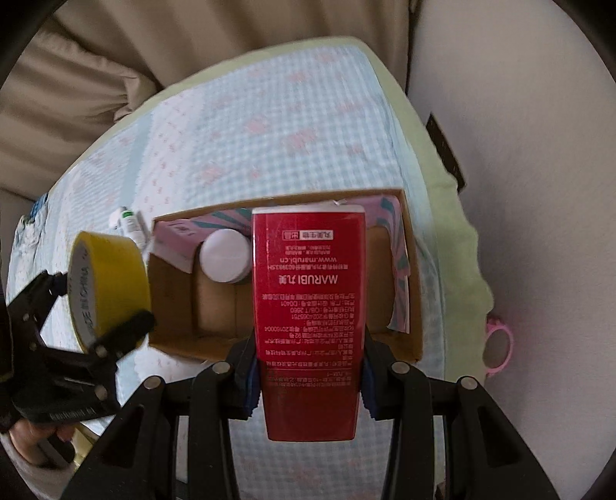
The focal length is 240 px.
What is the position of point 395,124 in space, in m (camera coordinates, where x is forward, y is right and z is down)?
(0.329, 0.146, -0.233)

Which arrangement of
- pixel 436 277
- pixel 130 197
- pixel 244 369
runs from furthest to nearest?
pixel 130 197 > pixel 436 277 > pixel 244 369

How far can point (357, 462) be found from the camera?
0.25 meters

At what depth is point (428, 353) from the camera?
26.6 centimetres

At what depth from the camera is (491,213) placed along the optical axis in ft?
1.27

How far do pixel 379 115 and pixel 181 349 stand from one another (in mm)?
460

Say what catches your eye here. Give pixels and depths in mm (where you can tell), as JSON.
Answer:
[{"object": "pink ring", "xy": [499, 342]}, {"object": "red carton", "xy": [308, 308], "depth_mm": 86}, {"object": "white-capped jar", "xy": [225, 256], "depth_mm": 285}, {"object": "box", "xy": [412, 277], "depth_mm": 203}]

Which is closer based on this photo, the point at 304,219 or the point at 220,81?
the point at 304,219

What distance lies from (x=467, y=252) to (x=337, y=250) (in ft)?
1.03

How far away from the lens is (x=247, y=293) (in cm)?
32.5

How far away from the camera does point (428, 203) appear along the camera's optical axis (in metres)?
0.30

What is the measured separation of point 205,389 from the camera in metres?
0.06

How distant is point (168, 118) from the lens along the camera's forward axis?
1.438 feet

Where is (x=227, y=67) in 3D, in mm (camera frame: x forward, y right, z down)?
(439, -217, -522)

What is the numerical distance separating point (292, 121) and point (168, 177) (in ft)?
0.90

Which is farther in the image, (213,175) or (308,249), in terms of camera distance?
(213,175)

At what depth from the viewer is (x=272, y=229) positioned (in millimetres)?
85

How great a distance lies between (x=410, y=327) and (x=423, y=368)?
117 mm
